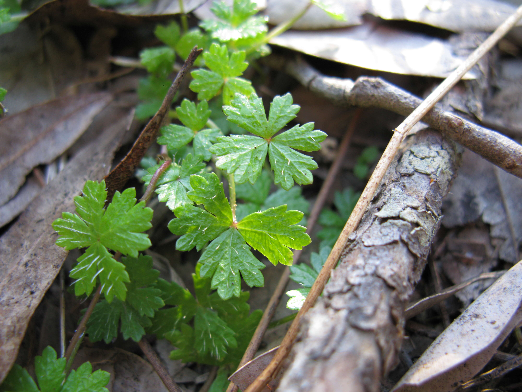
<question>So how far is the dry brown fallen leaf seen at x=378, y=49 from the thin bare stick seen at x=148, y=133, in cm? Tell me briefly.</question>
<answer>About 6.9 centimeters.</answer>
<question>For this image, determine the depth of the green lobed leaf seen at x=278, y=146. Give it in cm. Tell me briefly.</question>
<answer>About 8.6 centimeters.</answer>
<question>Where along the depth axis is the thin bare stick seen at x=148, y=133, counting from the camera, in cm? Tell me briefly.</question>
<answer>About 9.0 centimeters from the camera.</answer>
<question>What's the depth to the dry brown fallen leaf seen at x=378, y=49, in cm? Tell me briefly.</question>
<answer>The depth is 10.6 centimeters.</answer>
